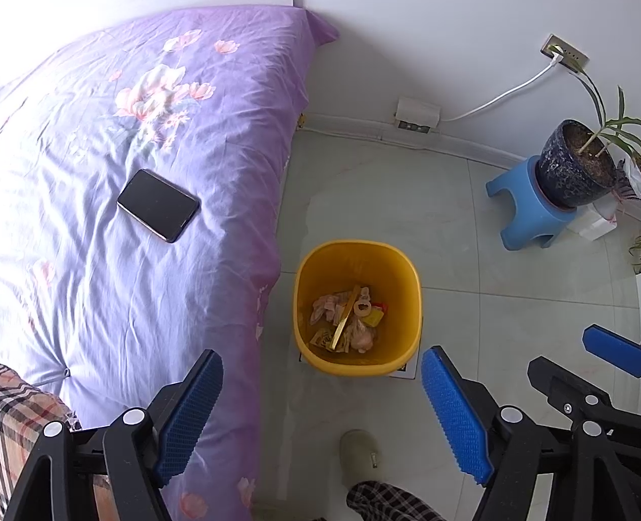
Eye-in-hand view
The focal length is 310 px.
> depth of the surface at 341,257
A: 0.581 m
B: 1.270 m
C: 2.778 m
A: 0.581 m
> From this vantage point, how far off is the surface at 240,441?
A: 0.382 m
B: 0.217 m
A: 0.382 m
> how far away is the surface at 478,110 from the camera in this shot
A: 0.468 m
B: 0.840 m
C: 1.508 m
B: 0.840 m
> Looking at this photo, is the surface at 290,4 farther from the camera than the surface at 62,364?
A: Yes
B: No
A: Yes
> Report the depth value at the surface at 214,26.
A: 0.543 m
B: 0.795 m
A: 0.543 m
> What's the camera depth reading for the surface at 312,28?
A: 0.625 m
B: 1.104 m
A: 0.625 m
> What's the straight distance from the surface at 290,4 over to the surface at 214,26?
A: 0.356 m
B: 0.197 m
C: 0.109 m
B: 0.197 m
